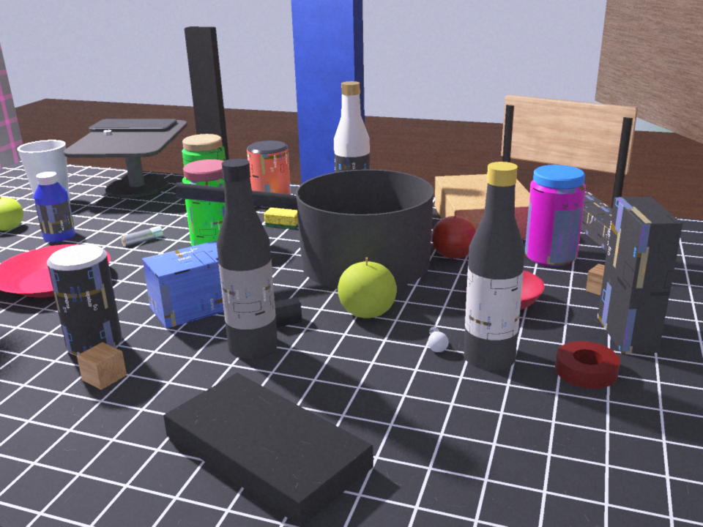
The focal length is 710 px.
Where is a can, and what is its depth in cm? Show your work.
Position in the image: (84, 297)
Edge pixels: (56, 304), (113, 292)
Size in pixels = √((113 - 56)² + (304 - 292)²) = 58 px
Physical size ≈ 6.4 cm
Distance from the camera = focal length · physical size / size in pixels = 710 · 6.4 / 58 = 78.3 cm
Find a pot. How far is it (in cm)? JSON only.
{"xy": [352, 233], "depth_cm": 94.9}
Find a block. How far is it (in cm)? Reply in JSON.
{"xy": [288, 312], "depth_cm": 89.9}
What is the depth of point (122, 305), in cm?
96.7
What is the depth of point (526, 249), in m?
1.067
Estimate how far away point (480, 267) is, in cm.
75.7
